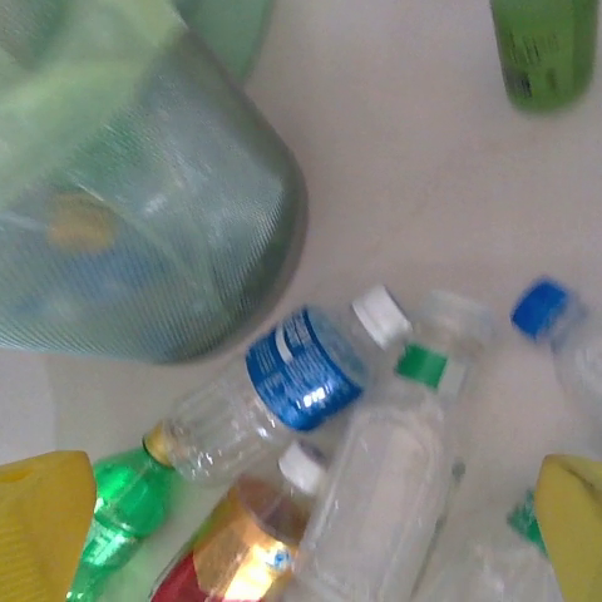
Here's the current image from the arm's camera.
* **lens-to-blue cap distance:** 9 in.
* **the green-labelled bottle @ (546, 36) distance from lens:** 9 in.
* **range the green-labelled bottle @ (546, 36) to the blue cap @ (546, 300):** 5 in.
